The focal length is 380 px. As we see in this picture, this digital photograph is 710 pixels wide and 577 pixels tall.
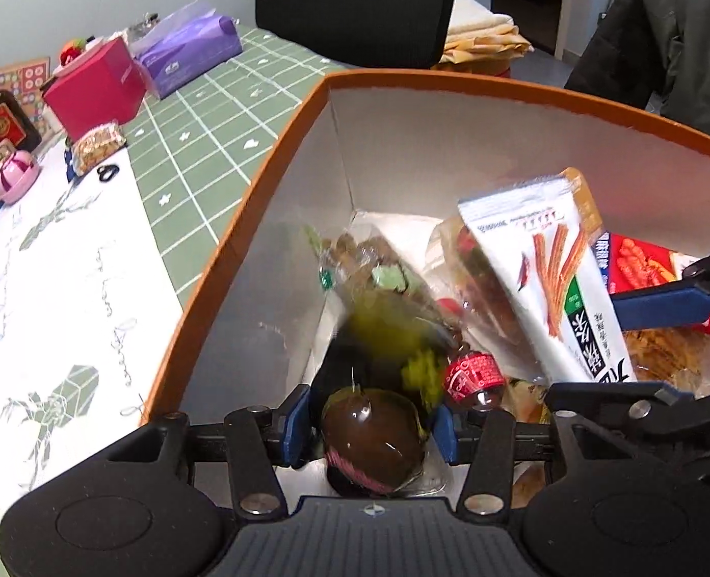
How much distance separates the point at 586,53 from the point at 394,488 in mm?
757

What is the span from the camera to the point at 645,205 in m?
0.18

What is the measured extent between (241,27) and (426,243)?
0.64 metres

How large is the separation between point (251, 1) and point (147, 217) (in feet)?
2.17

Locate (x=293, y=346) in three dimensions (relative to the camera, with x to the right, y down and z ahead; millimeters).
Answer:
(-32, 30, 194)

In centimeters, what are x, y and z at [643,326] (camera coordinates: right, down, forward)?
(12.2, 1.5, 12.7)

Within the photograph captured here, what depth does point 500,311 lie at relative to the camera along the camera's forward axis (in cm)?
16.5

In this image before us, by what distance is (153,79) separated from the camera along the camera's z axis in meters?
0.43

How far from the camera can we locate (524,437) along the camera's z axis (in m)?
0.09

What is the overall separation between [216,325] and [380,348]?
0.189ft

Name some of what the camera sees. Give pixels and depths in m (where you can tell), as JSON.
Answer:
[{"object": "clear nut packet", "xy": [371, 263]}, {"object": "orange-rimmed box", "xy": [310, 113], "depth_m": 0.172}, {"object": "white runner", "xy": [66, 288], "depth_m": 0.293}]

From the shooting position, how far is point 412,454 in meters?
0.12

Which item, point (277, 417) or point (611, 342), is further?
point (611, 342)

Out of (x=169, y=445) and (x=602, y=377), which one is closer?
(x=169, y=445)

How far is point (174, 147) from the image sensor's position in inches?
14.81

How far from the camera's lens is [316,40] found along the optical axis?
541 millimetres

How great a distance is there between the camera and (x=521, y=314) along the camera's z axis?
0.13 metres

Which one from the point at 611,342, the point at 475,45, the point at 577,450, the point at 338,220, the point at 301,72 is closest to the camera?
the point at 577,450
